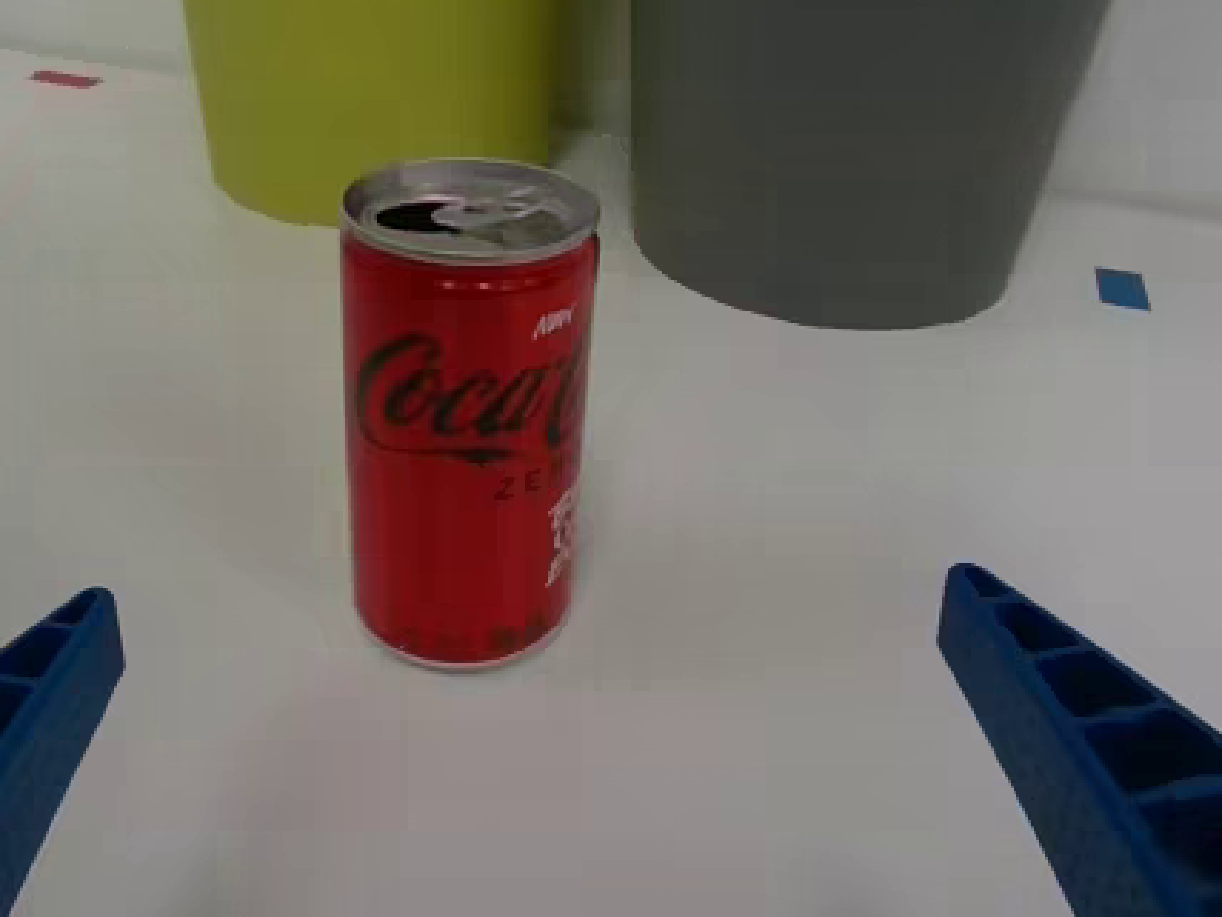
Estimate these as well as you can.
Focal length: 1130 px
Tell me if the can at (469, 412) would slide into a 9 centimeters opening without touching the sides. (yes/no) Yes
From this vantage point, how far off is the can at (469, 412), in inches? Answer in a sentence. The camera is separated from the can at (469, 412) by 8.6 inches.
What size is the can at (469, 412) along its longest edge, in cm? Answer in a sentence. The actual length of the can at (469, 412) is close to 11.1 centimeters.
